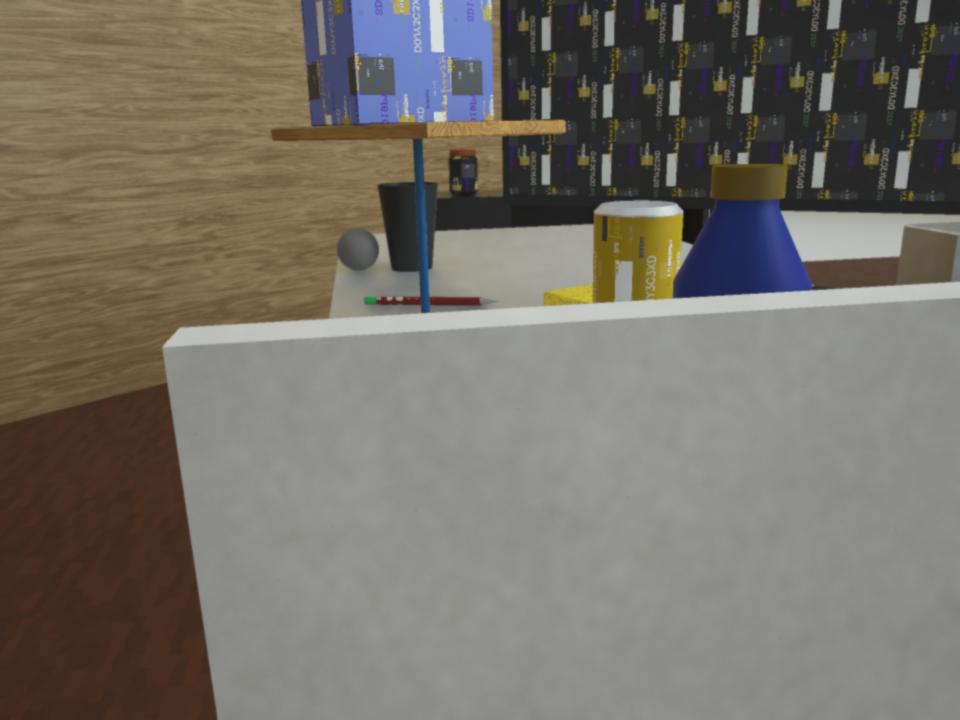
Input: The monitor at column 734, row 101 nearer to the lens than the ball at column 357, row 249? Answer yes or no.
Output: Yes.
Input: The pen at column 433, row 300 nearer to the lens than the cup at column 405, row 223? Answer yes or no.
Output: Yes.
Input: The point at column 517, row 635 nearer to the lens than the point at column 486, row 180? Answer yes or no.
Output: Yes.
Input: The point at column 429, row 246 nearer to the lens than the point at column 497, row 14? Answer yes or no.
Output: Yes.
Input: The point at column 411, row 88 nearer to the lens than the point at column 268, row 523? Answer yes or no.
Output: No.
